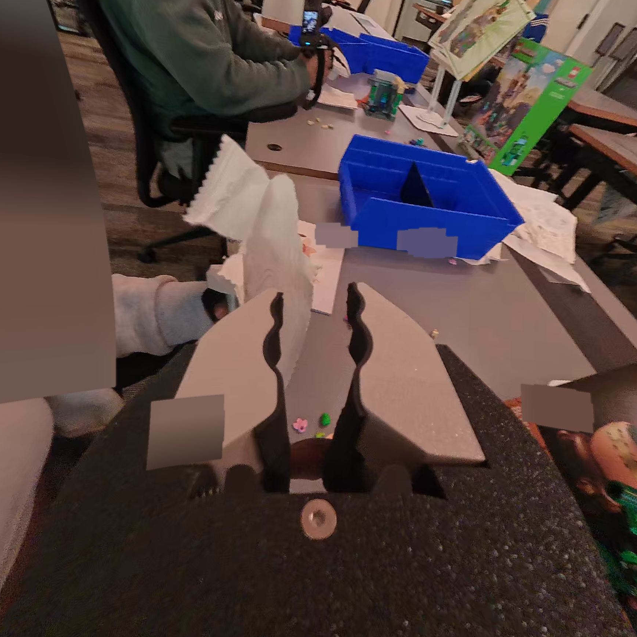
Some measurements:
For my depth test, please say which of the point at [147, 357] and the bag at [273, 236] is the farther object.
point at [147, 357]
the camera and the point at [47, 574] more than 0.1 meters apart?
no
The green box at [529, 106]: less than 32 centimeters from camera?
no
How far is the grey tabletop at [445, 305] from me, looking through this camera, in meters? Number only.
0.486
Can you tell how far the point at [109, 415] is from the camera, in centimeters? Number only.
33.5
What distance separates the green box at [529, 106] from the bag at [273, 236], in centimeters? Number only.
94.0
